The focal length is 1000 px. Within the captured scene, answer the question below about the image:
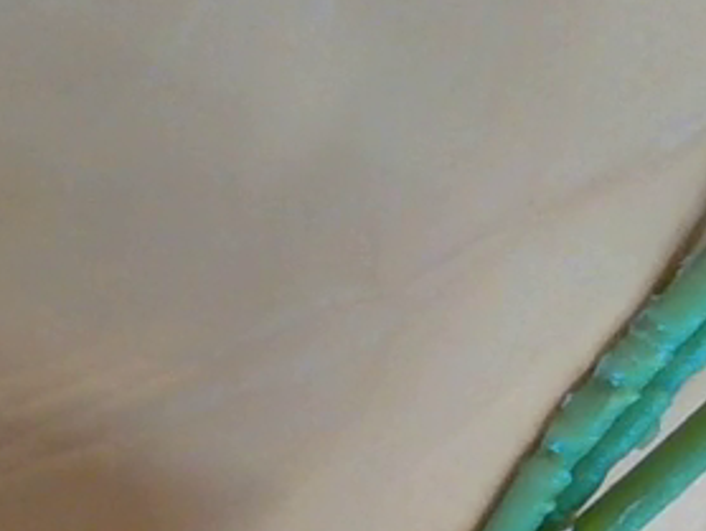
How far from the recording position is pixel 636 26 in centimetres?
8.4

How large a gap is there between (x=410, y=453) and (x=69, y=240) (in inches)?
1.89

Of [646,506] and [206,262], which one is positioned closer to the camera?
[206,262]

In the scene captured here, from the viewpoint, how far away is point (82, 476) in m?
0.073

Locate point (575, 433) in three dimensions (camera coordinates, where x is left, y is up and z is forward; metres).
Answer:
(-0.023, -0.018, 0.112)

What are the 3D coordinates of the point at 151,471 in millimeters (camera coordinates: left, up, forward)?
(16, -16, 78)

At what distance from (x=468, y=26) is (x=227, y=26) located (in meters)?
0.020

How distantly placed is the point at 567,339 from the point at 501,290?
1.5 cm

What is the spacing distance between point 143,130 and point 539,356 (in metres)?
0.055

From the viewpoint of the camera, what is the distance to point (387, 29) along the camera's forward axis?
6.8 centimetres

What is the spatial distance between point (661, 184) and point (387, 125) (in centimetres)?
3.7

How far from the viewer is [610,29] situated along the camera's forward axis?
3.24 inches

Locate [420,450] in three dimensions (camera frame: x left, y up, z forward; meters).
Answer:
(-0.006, -0.018, 0.099)

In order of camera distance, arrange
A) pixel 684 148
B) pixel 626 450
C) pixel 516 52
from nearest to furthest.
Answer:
pixel 516 52 → pixel 684 148 → pixel 626 450

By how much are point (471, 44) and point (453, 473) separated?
49mm

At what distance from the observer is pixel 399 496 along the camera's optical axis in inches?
4.00

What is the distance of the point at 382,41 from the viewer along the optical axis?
0.224 ft

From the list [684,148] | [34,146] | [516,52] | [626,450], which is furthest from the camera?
[626,450]

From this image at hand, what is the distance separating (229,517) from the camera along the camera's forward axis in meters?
0.087

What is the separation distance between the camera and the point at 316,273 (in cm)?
7.6

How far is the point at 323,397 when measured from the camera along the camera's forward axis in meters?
0.086

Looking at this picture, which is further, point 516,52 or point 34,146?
point 516,52

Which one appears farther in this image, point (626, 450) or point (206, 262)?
point (626, 450)
